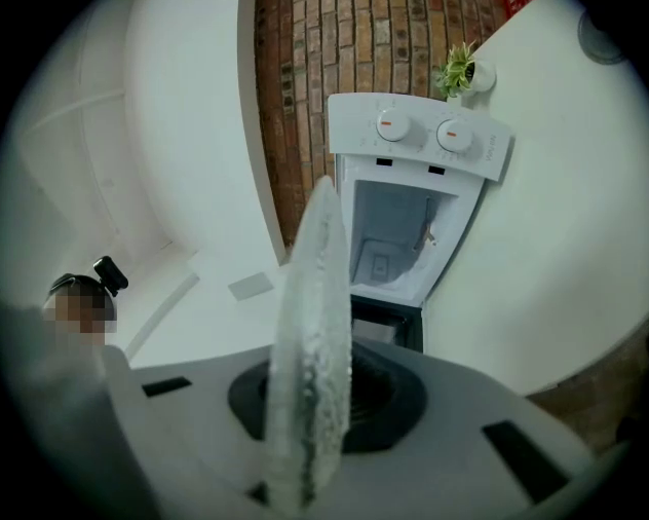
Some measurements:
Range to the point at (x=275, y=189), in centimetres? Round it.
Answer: 72
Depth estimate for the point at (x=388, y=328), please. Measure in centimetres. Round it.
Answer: 35
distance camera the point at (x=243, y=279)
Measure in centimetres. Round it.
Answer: 82
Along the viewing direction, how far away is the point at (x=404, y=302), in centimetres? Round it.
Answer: 38
